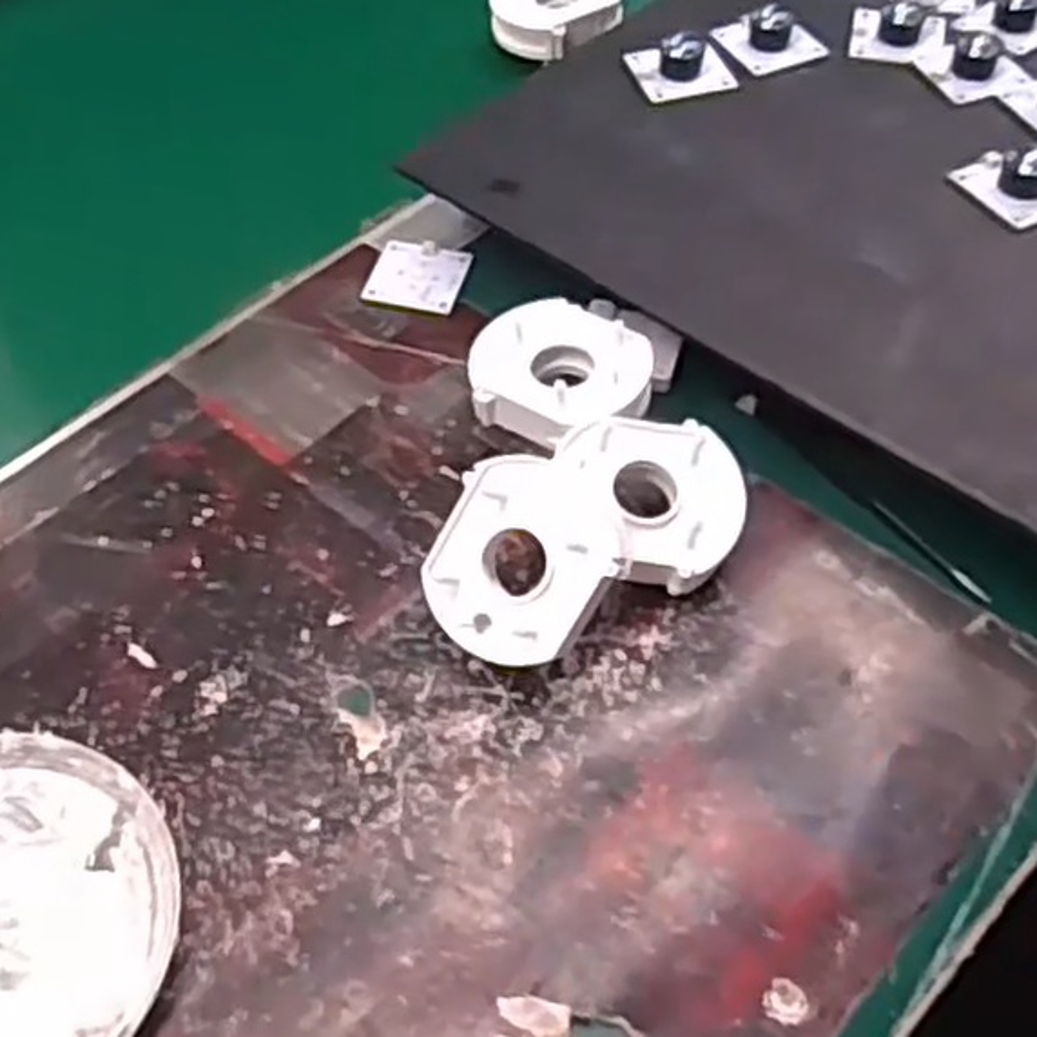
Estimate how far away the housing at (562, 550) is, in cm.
41.7
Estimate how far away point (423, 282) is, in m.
0.557
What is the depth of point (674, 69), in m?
0.574
